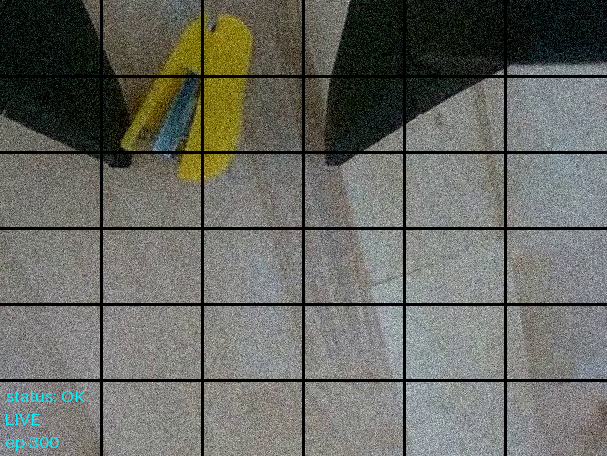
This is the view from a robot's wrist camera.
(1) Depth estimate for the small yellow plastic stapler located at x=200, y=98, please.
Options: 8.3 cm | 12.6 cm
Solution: 8.3 cm
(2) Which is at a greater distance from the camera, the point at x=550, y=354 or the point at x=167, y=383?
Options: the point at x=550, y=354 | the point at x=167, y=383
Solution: the point at x=550, y=354
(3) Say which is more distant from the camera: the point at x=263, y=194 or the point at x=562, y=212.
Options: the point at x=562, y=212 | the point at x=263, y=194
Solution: the point at x=562, y=212
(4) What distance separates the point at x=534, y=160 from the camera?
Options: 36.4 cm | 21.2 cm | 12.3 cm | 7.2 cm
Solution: 12.3 cm
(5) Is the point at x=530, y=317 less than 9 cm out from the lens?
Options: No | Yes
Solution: No
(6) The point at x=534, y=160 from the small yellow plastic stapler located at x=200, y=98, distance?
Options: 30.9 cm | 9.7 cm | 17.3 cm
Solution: 9.7 cm
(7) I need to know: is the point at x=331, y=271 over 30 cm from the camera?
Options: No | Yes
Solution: No
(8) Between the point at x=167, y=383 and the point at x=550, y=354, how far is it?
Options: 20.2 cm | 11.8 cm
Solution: 11.8 cm
